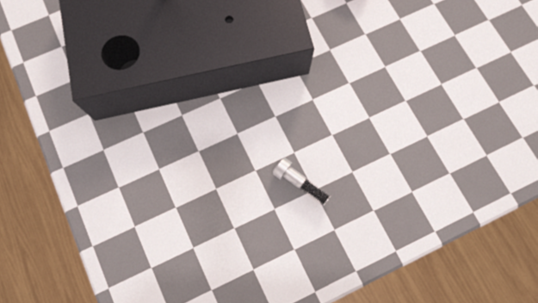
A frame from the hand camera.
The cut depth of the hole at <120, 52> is 3 cm.
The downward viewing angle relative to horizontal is 72°.
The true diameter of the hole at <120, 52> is 2 cm.
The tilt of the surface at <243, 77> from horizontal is 90°.
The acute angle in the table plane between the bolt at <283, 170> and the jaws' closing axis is 38°.
